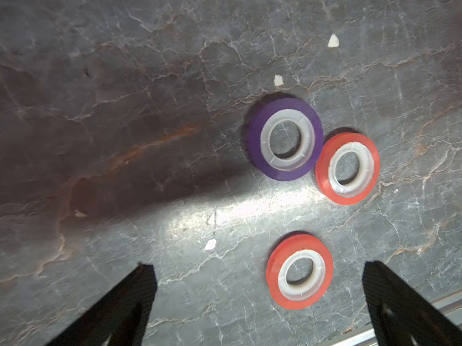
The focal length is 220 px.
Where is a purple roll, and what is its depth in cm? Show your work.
Location: (287, 109)
Endpoints: (279, 98), (291, 180)
Apparent size = sqrt((291 - 279)^2 + (180 - 98)^2) = 83 px
Actual size ≈ 5.3 cm
Depth = focal length * actual size / apparent size = 220 * 5.3 / 83 = 14.0 cm
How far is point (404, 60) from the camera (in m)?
0.17
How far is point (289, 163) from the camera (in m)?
0.15
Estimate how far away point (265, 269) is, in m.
0.17
